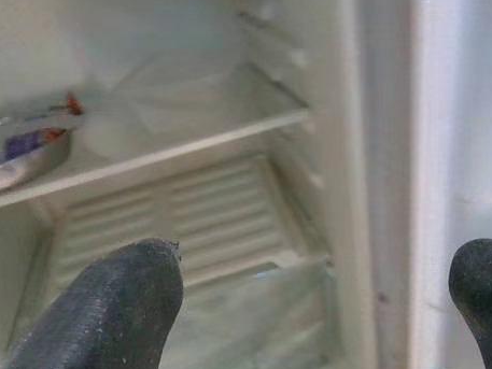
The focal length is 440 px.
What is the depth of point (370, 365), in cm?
53.2
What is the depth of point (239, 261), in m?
0.50
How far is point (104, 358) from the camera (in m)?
0.06
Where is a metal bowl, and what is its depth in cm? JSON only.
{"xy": [5, 175], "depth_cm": 37.2}
